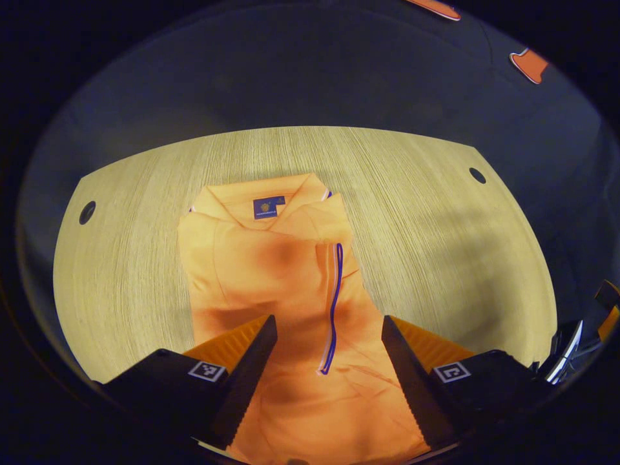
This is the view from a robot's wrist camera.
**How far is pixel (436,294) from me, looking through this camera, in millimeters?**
The depth is 215 mm.

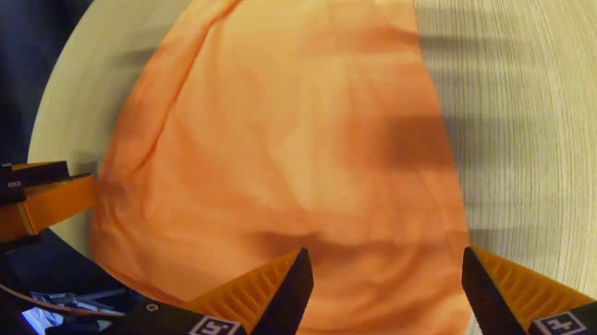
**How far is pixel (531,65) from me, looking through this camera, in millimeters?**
The depth is 142 mm.

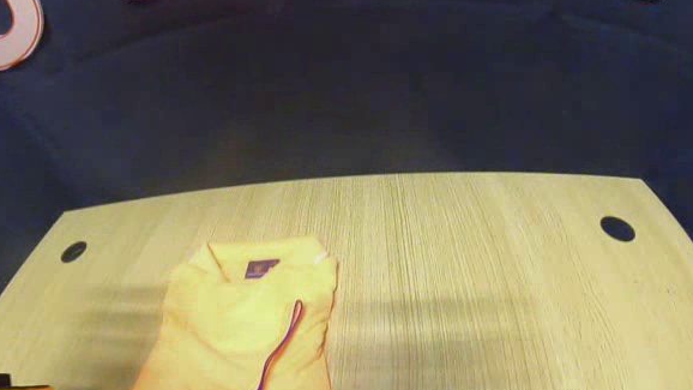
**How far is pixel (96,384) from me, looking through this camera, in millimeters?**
The depth is 288 mm.

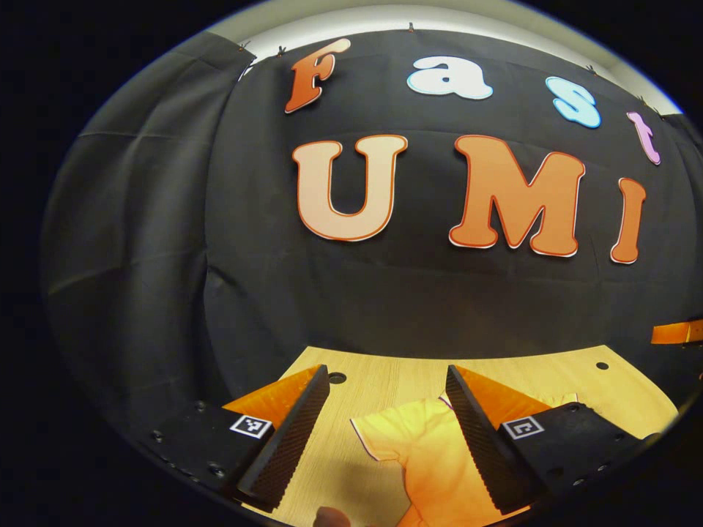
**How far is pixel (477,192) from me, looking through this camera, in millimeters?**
The depth is 477 mm.

